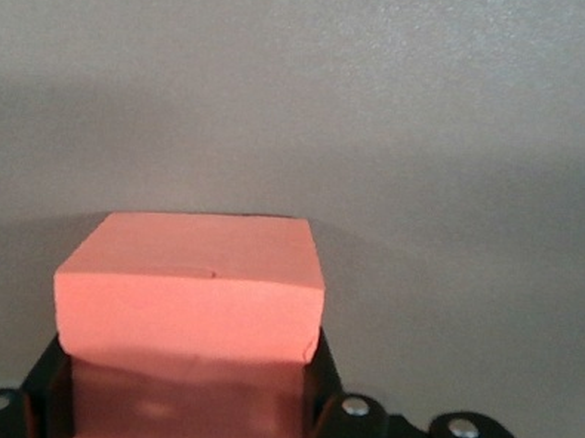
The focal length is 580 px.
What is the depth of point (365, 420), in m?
0.110
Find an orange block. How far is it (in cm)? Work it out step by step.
Pixel: (188, 315)
Opposite edges: (73, 357), (310, 357)
Span in pixels = 310 - 73 = 237 px
True span ≈ 5.5 cm
Distance from the camera = focal length × true span / span in pixels = 580 × 5.5 / 237 = 13.5 cm
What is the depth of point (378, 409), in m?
0.114
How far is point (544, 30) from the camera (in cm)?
18.0
